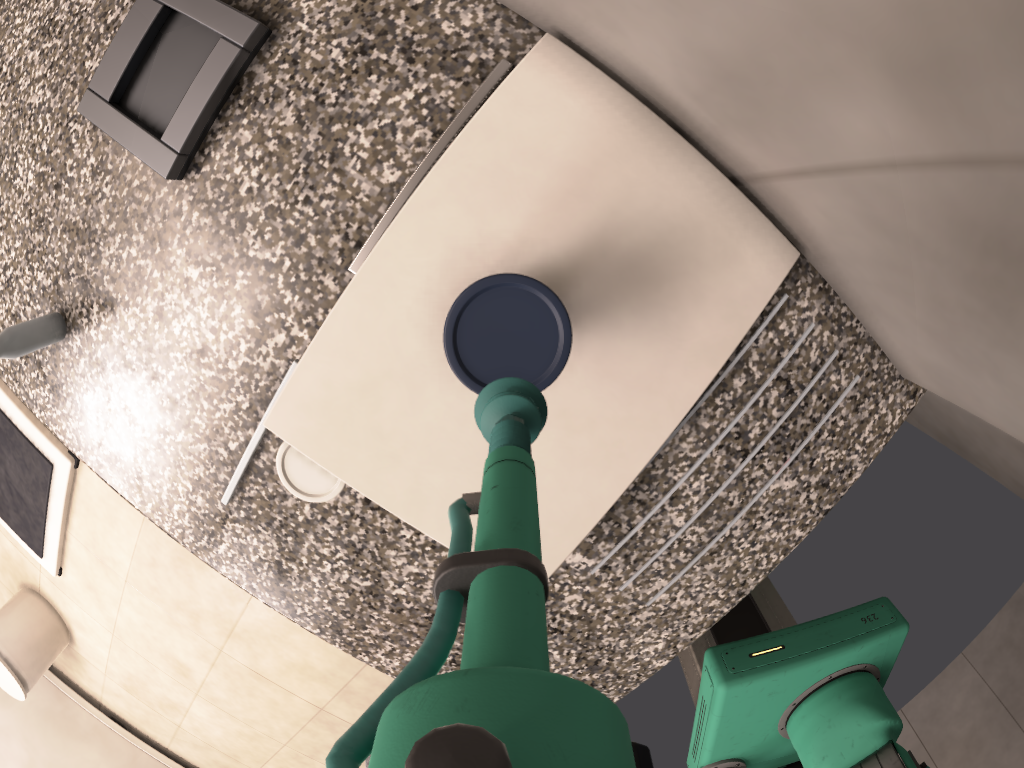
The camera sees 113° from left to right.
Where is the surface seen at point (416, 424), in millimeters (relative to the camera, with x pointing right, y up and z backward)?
(-69, -29, -369)

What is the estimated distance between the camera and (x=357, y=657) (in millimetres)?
519

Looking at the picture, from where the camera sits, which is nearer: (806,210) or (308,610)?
(806,210)

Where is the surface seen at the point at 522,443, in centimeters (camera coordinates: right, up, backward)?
(0.4, -2.1, -18.5)

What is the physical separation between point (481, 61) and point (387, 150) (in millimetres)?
100

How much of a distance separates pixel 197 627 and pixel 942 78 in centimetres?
240.4

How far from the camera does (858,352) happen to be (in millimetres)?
407

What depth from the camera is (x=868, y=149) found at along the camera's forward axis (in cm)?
18.3

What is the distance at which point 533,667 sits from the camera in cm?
8.6

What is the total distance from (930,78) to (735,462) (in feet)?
1.234

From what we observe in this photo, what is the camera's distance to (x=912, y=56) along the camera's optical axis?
0.366 ft

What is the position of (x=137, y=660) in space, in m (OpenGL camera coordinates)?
(-1.828, -1.350, -1.804)

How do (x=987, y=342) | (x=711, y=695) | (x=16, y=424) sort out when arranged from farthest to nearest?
(x=16, y=424) → (x=711, y=695) → (x=987, y=342)

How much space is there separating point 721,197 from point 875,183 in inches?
6.00

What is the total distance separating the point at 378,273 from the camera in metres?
0.342

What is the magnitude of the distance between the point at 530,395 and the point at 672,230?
0.663ft

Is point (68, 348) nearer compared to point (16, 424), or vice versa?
point (68, 348)

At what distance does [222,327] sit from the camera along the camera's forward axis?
1.317ft

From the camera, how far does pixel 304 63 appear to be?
13.17 inches

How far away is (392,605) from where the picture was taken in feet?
1.612

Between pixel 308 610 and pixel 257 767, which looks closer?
pixel 308 610

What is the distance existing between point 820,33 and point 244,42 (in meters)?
0.390

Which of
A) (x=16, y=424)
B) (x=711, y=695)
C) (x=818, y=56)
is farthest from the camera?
(x=16, y=424)
